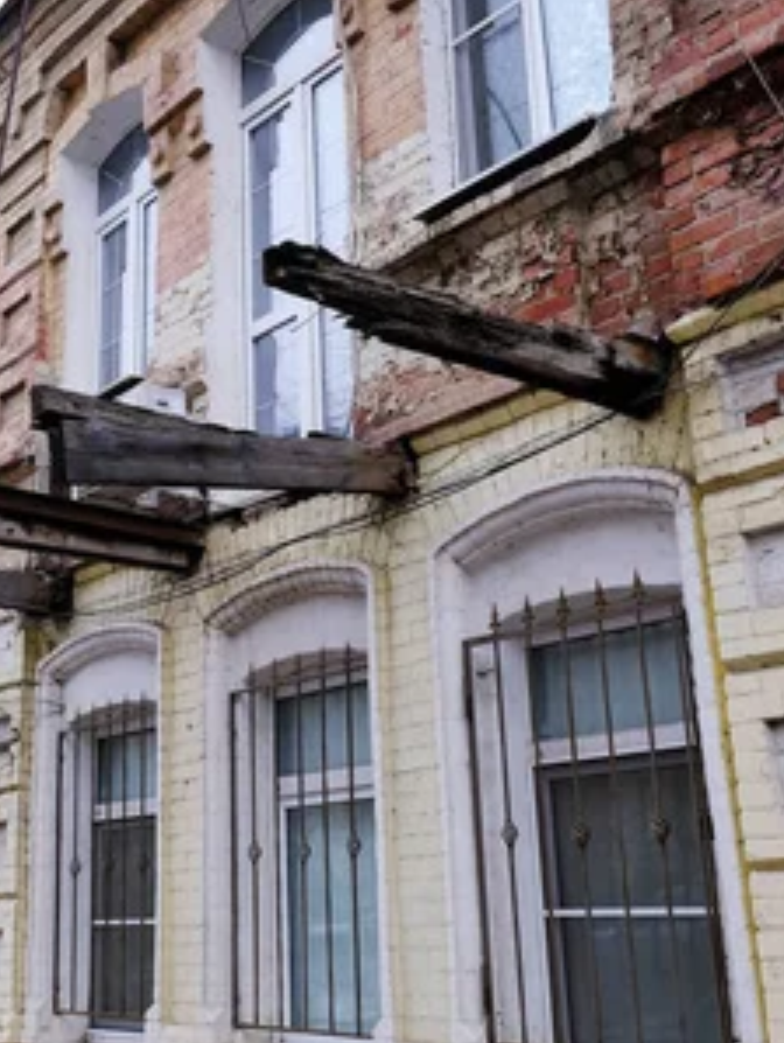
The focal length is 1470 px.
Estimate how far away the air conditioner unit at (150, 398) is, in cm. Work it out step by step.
Opposite edges: (115, 396), (186, 413)
True span ≈ 34.1 cm
Span in the image = sqrt((186 - 115)^2 + (413 - 396)^2) = 73 px
Distance = focal length * true span / span in the image = 1470 * 34.1 / 73 = 686.7 cm
